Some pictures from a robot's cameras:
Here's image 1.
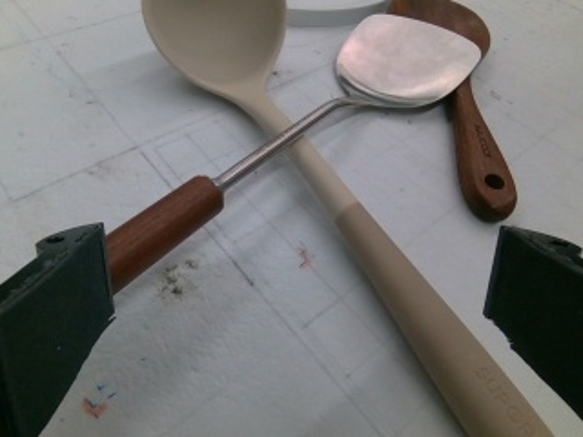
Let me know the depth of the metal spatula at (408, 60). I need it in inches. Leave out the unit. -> 10.3
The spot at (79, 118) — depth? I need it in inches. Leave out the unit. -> 8.2
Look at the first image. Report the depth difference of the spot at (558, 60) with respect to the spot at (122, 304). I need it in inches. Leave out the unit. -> 6.3
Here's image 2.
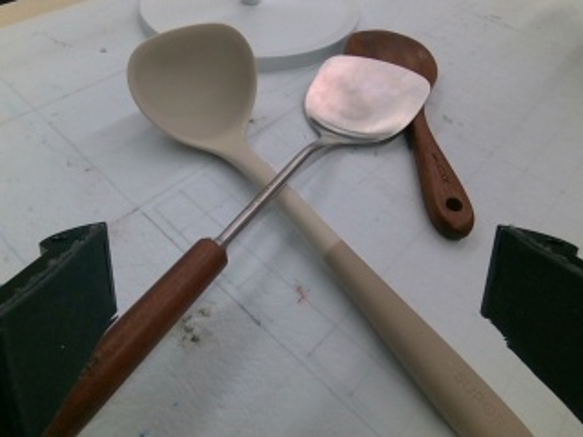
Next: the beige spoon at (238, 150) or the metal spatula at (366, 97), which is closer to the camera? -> beige spoon
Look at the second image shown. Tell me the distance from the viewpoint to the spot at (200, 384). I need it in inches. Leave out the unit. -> 6.6
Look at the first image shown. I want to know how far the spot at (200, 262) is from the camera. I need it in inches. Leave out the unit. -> 6.6
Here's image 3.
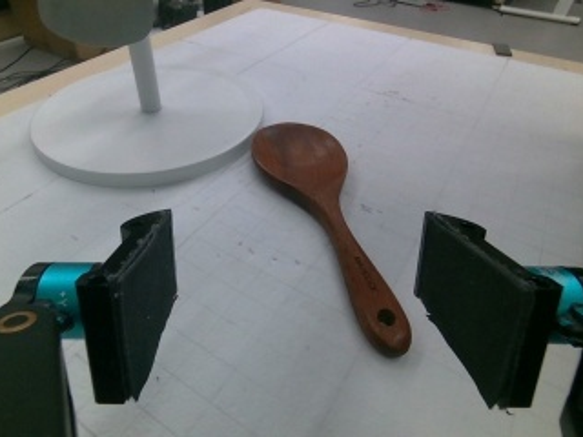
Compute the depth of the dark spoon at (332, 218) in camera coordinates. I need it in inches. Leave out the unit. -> 10.2
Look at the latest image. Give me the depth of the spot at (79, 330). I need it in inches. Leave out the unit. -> 2.9
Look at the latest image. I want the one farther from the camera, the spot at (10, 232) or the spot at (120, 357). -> spot at (10, 232)
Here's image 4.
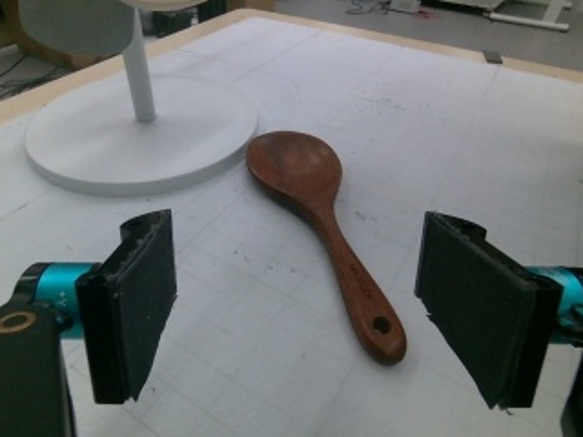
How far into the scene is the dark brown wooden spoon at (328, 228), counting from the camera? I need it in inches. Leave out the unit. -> 10.2
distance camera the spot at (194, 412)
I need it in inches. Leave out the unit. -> 7.1
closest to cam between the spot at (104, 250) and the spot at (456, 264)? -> spot at (456, 264)
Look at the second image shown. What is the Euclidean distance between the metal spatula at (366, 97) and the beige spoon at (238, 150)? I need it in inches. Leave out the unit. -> 4.2
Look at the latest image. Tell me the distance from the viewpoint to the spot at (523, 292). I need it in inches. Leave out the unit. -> 2.9
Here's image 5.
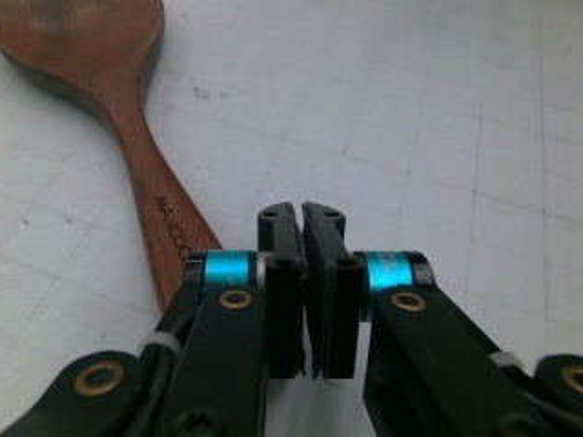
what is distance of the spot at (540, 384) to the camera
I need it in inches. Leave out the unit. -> 2.1
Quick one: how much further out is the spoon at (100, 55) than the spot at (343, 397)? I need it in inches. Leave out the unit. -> 1.8
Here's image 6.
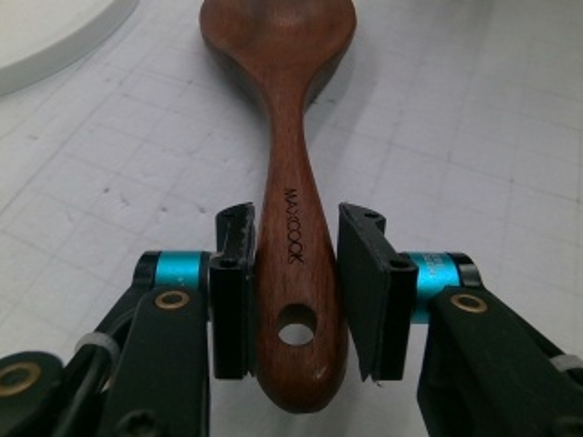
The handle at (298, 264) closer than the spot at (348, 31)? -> Yes
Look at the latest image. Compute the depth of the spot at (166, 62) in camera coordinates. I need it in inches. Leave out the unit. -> 7.4
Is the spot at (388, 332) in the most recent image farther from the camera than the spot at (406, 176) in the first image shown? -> No
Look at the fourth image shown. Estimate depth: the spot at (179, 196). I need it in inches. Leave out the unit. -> 11.6
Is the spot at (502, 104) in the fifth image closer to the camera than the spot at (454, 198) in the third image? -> Yes
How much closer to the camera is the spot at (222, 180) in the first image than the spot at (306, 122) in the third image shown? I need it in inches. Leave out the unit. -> 8.3
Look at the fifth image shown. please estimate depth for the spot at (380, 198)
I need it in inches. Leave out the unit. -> 5.6
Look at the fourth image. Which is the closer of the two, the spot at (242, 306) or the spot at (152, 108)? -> spot at (242, 306)
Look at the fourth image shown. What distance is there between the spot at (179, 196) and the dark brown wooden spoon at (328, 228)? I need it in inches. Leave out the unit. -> 4.6
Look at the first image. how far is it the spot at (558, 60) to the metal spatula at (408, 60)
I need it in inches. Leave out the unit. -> 5.3
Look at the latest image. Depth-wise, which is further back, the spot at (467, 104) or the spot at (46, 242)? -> spot at (467, 104)
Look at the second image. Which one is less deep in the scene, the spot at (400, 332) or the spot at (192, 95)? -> spot at (400, 332)
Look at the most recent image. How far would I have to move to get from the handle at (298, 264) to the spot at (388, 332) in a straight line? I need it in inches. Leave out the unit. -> 1.1
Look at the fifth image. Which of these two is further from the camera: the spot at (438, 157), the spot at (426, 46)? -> spot at (426, 46)
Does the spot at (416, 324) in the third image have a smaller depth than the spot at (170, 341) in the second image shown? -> No
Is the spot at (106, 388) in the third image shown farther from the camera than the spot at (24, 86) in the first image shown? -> No
